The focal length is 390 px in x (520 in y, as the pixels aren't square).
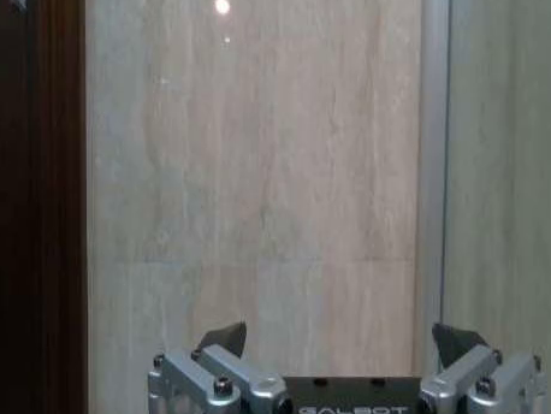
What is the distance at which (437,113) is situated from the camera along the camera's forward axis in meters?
0.568

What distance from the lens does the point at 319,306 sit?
60.2 cm

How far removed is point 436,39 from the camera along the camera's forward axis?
567 mm

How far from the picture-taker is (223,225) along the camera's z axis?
0.593 meters

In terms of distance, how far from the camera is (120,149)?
584 millimetres

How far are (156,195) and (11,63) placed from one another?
28.1 cm

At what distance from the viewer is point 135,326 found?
59.7 cm

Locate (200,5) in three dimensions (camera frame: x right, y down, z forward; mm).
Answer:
(-106, -218, 577)

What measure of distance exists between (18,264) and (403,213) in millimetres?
613

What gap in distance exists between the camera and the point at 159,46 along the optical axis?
0.578 meters

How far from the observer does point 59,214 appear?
22.58 inches

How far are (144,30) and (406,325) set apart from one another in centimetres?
51.4

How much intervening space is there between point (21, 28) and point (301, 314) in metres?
0.539

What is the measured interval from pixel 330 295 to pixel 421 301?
14.3cm

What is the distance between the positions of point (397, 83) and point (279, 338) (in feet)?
1.141

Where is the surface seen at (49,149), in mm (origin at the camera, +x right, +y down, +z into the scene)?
(-304, -59, 569)

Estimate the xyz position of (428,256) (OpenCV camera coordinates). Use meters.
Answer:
(0.237, 0.057, 0.577)

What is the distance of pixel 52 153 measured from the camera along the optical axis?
56.8 cm
